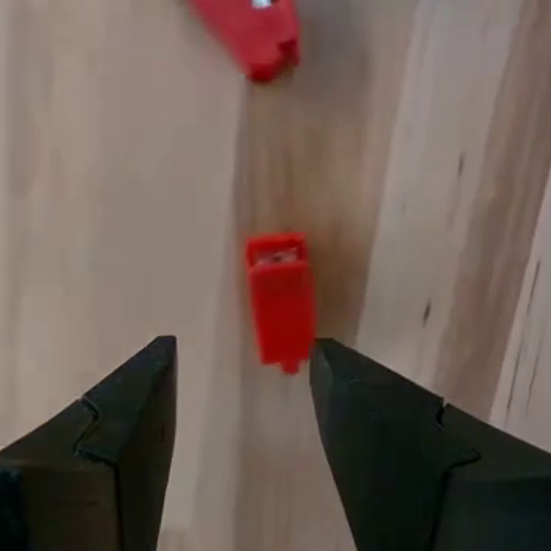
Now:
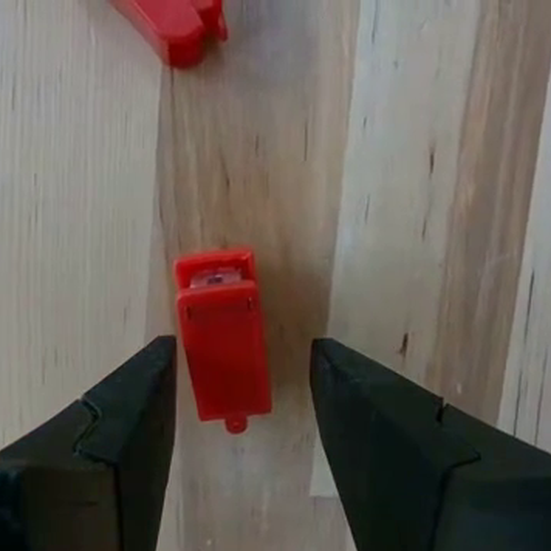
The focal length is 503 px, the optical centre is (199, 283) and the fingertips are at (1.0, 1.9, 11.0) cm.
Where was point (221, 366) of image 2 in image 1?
[279, 324]
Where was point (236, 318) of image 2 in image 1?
[290, 289]
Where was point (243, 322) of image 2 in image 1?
[301, 290]
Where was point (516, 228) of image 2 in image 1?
[528, 222]
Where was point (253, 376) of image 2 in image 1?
[305, 332]
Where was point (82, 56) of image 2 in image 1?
[181, 72]
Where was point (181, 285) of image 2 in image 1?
[250, 261]
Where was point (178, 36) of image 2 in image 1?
[261, 64]
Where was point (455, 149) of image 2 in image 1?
[481, 155]
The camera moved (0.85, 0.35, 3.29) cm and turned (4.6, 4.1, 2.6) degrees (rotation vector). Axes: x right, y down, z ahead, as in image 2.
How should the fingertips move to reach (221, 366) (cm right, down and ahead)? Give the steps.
Same point in image 1: (279, 324)
Lens distortion: small, but the shift is too small to rely on once the turn is undone
Depth by eye ≈ 10.3 cm
Right of the camera = (x - centre x) × depth / focal length = (221 - 199) × 10.3 / 503 = 0.5 cm
Down from the camera = (y - centre y) × depth / focal length = (366 - 283) × 10.3 / 503 = 1.7 cm
Offset = (right, down, depth) - fingertips = (0.5, 1.7, 10.3) - (1.0, 1.9, 11.0) = (-0.5, -0.2, -0.7) cm
If I closed now, would that point be between the fingertips? yes
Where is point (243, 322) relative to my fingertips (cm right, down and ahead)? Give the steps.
Same point in image 1: (301, 290)
Lens distortion: small
With the camera's turn undone = (301, 290) rotated by (-4.6, -4.1, -2.6) degrees = (265, 326)
Parallax in x = 265 - 243 = 22 px
Pixels from centre = 265 - 199 = 66 px
Depth = (focal length × move right - pixels from centre × move ahead) / parallax = (503 × 0.85 - 66 × 3.29) / 22 = (427.55 - 217.14) / 22 = 210.41 / 22 = 9.6 cm
Right of the camera = (x - centre x) × depth / focal length = (243 - 199) × 9.6 / 503 = 0.8 cm
Down from the camera = (y - centre y) × depth / focal length = (322 - 283) × 9.6 / 503 = 0.7 cm
Offset = (right, down, depth) - fingertips = (0.8, 0.7, 9.6) - (1.0, 1.9, 11.0) = (-0.2, -1.2, -1.4) cm
If I closed now, would that point be between the fingertips? maybe
